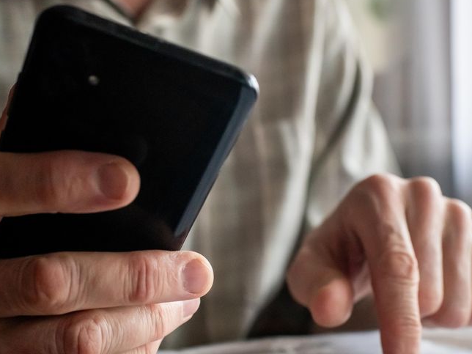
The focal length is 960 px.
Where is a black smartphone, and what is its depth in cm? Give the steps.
Position in the image: (123, 122)
Edge pixels: (31, 254), (176, 45)
Span in the image = √((176 − 31)² + (254 − 45)²) = 254 px
True span ≈ 8.3 cm
Depth = focal length × true span ÷ span in the image = 960 × 8.3 ÷ 254 = 31.4 cm
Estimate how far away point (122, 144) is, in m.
0.32
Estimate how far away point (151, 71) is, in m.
0.31
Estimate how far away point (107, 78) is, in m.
0.31
